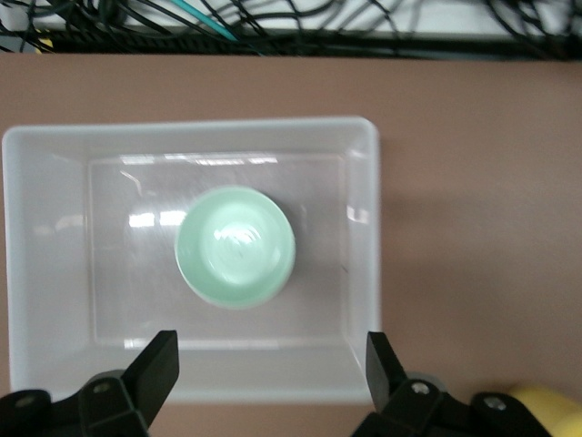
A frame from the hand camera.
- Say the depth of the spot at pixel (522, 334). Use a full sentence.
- The camera is separated from the spot at pixel (522, 334) by 39.2 centimeters.
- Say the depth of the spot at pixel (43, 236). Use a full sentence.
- The camera is separated from the spot at pixel (43, 236) by 34.2 centimeters.
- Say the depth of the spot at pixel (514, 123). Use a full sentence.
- The camera is separated from the spot at pixel (514, 123) by 38.9 centimeters.
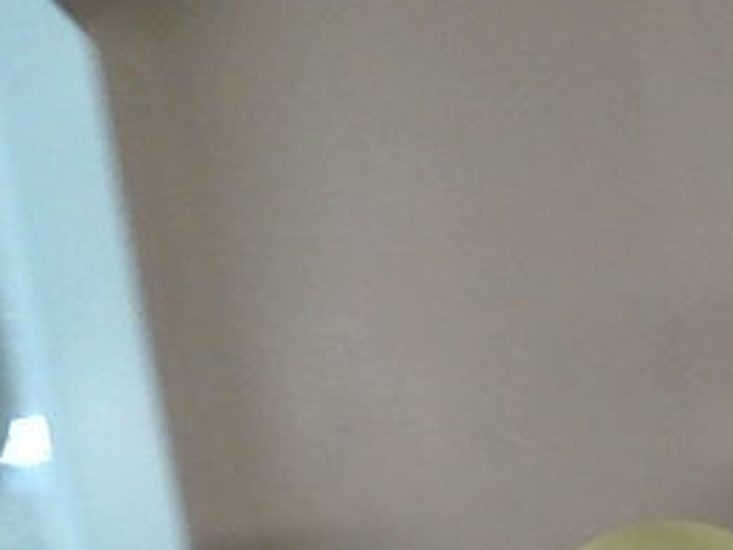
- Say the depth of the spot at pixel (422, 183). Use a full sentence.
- The camera is separated from the spot at pixel (422, 183) by 35.9 centimeters.
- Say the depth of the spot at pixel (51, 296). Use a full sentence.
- The camera is separated from the spot at pixel (51, 296) by 29.4 centimeters.
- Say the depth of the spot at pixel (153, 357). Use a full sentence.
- The camera is separated from the spot at pixel (153, 357) by 36.9 centimeters.
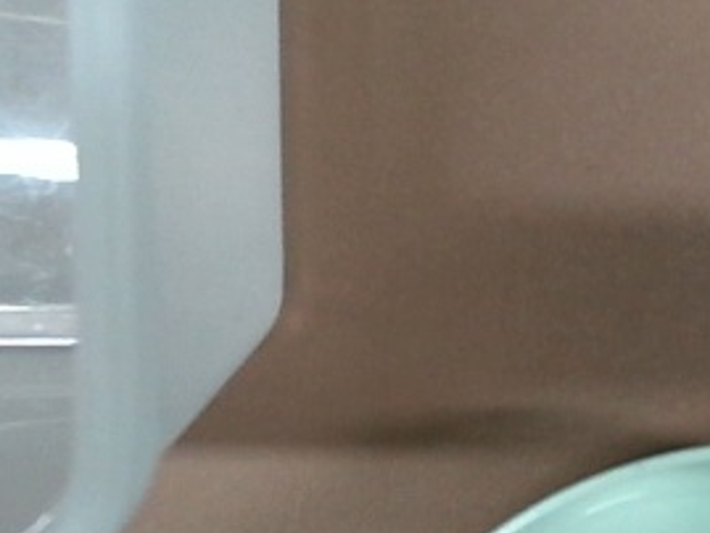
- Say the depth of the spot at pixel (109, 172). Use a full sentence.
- The camera is separated from the spot at pixel (109, 172) by 7.6 centimeters.
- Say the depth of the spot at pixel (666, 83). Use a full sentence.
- The camera is separated from the spot at pixel (666, 83) by 16.4 centimeters.
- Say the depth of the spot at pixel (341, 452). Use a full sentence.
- The camera is separated from the spot at pixel (341, 452) by 17.2 centimeters.
